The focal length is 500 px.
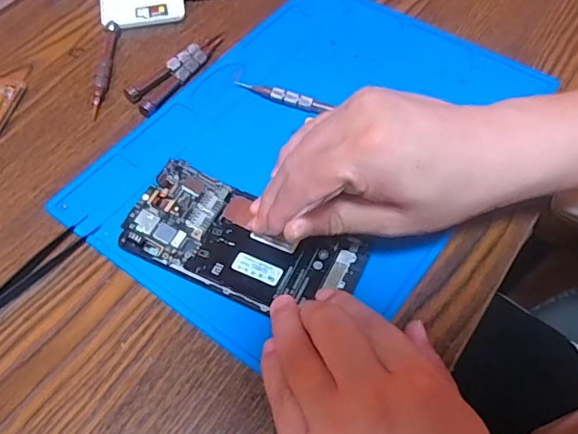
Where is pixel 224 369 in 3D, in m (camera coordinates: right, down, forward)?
(-0.037, 0.087, 0.275)

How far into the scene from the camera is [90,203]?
0.336m

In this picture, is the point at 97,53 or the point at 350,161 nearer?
the point at 350,161

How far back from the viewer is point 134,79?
0.416 meters

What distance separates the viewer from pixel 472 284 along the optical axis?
1.018 feet

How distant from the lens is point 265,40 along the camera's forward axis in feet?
1.426

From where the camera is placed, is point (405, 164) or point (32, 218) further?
point (32, 218)

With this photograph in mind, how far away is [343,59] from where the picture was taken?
0.428 meters

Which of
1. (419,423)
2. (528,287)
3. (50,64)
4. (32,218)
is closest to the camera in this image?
(419,423)

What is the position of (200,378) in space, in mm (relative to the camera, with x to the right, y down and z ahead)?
(-50, 92, 272)

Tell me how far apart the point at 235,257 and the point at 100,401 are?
4.53 inches

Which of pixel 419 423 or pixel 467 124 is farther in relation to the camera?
pixel 467 124

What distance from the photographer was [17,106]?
1.286 ft

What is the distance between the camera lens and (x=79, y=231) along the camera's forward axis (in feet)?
1.059

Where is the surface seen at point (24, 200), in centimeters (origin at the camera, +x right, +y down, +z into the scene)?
(-18.5, -1.1, 34.2)

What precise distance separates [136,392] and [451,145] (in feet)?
0.703

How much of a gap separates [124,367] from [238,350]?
6.6 centimetres

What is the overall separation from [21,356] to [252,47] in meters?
0.295

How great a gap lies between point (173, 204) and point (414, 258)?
6.21 inches

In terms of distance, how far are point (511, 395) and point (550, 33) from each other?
0.338m

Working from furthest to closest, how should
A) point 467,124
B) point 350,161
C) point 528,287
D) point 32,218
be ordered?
point 528,287, point 32,218, point 467,124, point 350,161

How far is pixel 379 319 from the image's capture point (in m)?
0.259

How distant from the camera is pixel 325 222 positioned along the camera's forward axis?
277 millimetres
